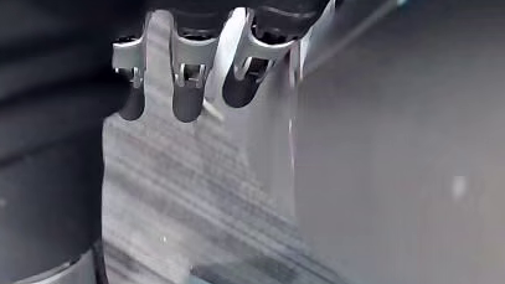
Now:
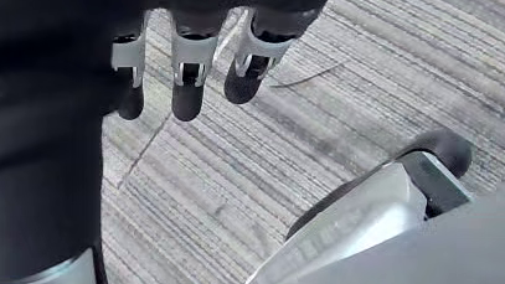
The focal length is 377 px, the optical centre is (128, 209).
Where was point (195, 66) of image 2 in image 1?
on the gripper
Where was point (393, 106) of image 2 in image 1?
out of view
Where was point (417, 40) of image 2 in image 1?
out of view
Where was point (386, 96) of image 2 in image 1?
out of view
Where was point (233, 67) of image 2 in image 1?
on the gripper
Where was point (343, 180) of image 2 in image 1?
hidden
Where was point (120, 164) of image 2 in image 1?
hidden
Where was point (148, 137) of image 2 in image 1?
hidden
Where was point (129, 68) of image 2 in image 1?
on the gripper
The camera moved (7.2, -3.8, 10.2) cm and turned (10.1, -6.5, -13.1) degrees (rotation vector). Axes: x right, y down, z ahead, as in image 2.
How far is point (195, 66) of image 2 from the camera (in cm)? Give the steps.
Match in image 1: it moves with the camera, so can't triangulate
Depth by eye ≈ 15.8 cm
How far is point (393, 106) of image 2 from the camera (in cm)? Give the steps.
Match in image 1: out of view, so can't triangulate
Depth by eye ≈ 40.4 cm
